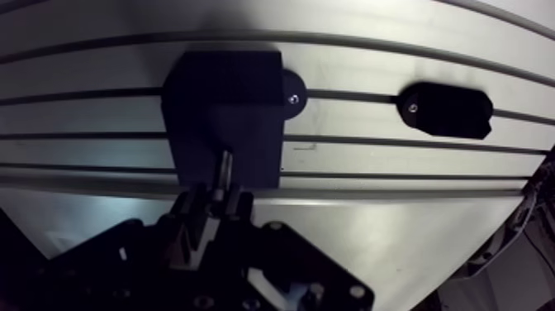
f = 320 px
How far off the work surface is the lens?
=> 21.6 cm
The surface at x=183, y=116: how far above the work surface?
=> 6.9 cm
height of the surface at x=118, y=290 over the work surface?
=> 18.8 cm
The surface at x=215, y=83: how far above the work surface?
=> 4.6 cm
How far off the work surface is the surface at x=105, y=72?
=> 0.0 cm
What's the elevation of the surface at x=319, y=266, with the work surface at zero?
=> 17.1 cm
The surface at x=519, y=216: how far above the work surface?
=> 2.0 cm
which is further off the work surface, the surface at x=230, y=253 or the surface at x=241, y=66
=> the surface at x=230, y=253
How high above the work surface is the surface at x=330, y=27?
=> 0.0 cm
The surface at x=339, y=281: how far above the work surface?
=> 17.8 cm
